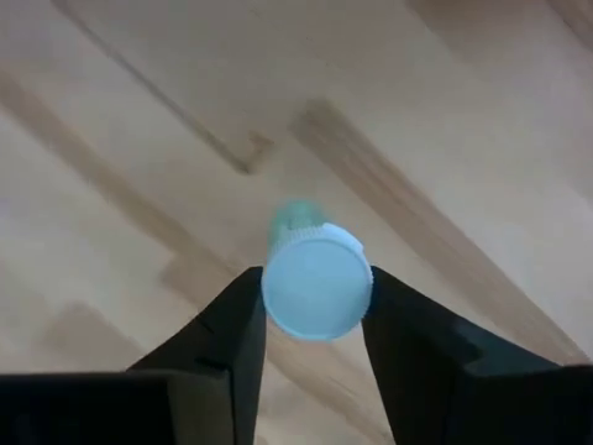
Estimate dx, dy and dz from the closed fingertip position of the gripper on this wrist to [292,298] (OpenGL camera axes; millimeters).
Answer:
(-8, 0, 21)

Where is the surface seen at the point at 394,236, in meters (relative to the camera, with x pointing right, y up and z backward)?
(0.040, -0.006, -0.163)

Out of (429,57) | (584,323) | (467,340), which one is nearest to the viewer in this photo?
(467,340)

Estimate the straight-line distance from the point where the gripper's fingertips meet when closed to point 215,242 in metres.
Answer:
0.066

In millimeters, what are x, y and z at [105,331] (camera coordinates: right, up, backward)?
(-82, -47, -169)

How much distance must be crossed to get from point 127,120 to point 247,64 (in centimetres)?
5.1

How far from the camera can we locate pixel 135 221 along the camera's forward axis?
0.159 m

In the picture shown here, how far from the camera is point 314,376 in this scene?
0.578 feet

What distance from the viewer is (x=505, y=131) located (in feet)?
0.510

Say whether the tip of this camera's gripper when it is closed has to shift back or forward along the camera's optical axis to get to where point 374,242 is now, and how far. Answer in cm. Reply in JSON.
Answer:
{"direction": "forward", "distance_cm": 5.4}

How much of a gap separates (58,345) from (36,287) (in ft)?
0.090

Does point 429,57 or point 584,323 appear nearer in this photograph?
point 429,57

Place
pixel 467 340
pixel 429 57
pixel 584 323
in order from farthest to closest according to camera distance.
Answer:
pixel 584 323 → pixel 429 57 → pixel 467 340

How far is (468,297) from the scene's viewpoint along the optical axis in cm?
17.0

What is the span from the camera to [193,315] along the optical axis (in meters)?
0.169

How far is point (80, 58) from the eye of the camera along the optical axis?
0.476ft

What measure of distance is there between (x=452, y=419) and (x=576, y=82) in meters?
0.146

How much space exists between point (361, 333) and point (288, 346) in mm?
32

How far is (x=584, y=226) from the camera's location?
0.539 feet

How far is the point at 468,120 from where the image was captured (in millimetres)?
154

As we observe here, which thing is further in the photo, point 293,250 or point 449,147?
point 449,147

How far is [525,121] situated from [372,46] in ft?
0.216

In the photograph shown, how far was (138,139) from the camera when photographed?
15.2 centimetres

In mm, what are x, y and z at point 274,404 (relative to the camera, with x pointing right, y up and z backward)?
(-10, -81, -179)

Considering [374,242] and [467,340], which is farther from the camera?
[374,242]

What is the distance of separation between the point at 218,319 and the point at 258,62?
0.107 metres

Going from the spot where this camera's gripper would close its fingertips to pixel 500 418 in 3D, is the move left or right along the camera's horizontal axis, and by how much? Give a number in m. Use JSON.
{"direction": "right", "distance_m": 0.020}
